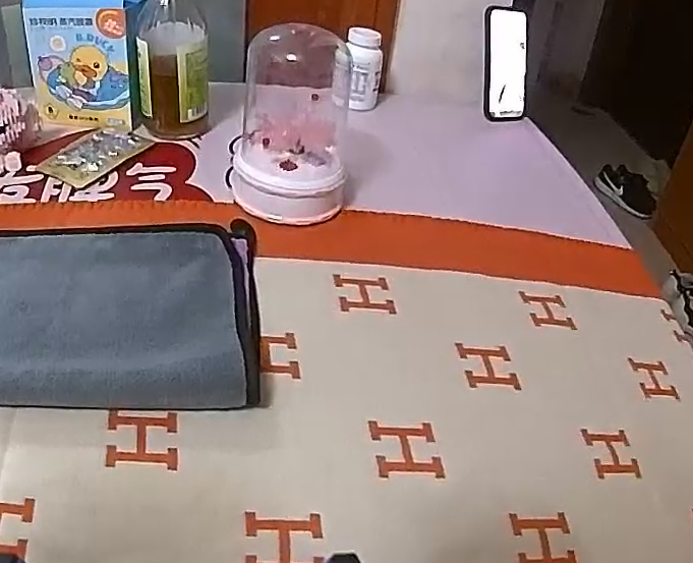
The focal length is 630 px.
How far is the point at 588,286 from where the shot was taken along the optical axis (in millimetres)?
595

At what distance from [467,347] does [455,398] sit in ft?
0.185

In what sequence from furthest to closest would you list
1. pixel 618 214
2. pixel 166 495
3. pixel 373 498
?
pixel 618 214
pixel 373 498
pixel 166 495

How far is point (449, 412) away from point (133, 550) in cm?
23.8

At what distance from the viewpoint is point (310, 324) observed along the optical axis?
0.478 metres

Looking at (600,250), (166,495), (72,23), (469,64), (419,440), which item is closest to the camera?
(166,495)

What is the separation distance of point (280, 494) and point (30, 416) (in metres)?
0.174

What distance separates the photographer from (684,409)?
49.9 centimetres

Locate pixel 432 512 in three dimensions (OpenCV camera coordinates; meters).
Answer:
(0.060, 0.142, 0.375)

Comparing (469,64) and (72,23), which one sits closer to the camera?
(72,23)

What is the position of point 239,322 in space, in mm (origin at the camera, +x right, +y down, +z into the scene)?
(-76, 29, 440)

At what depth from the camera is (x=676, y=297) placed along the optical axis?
1.885 metres

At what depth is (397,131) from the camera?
2.477 feet

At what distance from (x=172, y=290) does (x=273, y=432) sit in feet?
0.466

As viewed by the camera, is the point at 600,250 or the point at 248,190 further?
the point at 600,250

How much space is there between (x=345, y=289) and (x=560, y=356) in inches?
7.56

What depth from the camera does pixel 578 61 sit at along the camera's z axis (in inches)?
128.95

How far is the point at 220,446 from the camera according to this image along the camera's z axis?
1.245ft

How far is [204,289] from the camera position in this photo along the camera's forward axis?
470mm

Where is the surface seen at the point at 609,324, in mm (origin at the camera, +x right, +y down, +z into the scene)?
(254, 29, 560)

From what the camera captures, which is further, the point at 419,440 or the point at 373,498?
the point at 419,440

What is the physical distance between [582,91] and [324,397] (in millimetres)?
3414

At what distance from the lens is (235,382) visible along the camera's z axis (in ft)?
1.268
